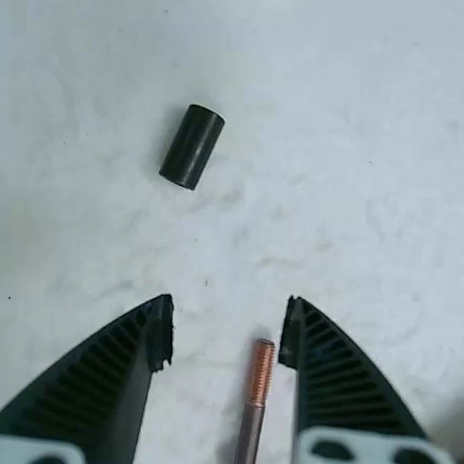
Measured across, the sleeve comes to 0.7 in.
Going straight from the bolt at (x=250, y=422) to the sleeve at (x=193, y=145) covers 5.1 in.
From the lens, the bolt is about 8.6 in away.
